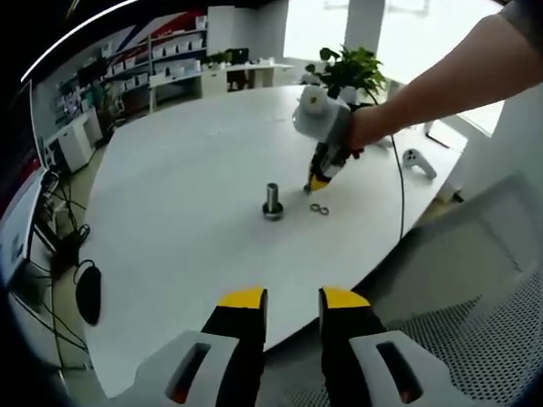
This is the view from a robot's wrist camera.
distance camera the surface at [181, 83]
Answer: Approximately 3982 millimetres.
Can you tell me whether the surface at [235, 344] or the surface at [243, 203] is closer to the camera?
Answer: The surface at [235, 344], I think.
Could you tell me how far apart the surface at [321, 239] and the surface at [235, 344] really are?
Answer: Roughly 285 millimetres.
